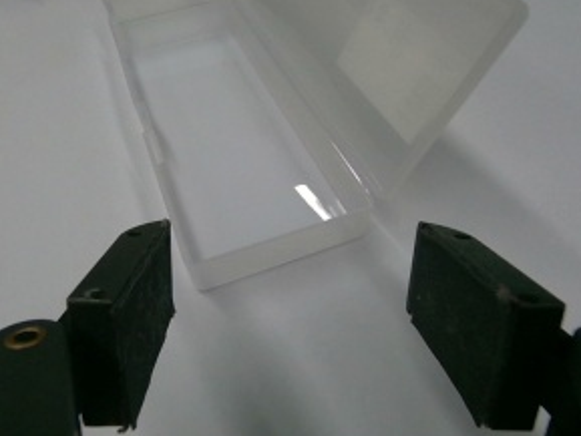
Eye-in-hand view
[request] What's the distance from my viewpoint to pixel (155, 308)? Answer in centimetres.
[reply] 8.5
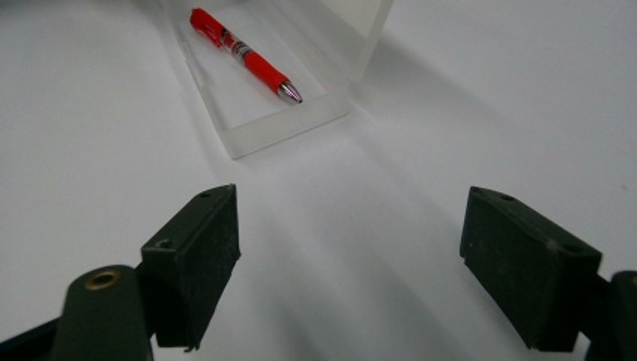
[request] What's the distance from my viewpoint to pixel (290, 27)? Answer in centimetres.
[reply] 23.7
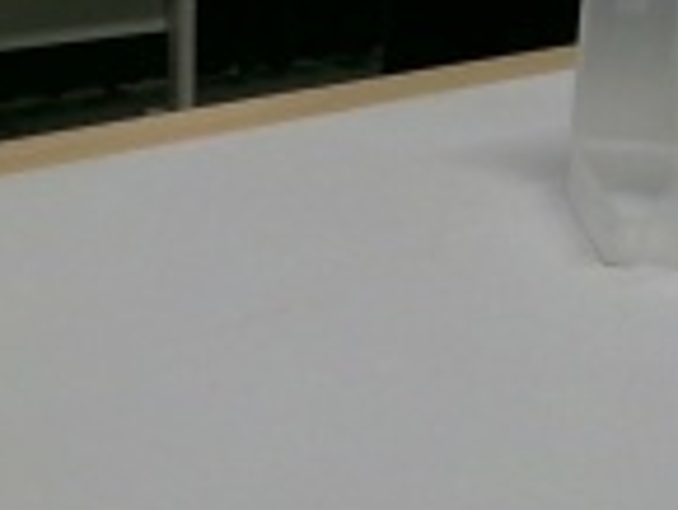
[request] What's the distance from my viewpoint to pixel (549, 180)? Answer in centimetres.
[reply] 46.8
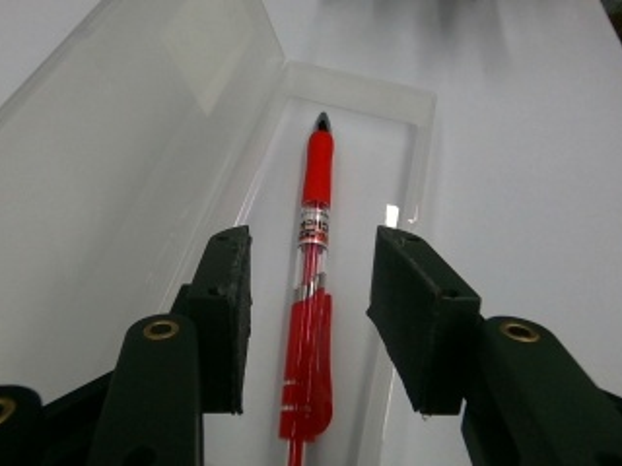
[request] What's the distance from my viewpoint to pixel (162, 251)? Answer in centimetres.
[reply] 14.7
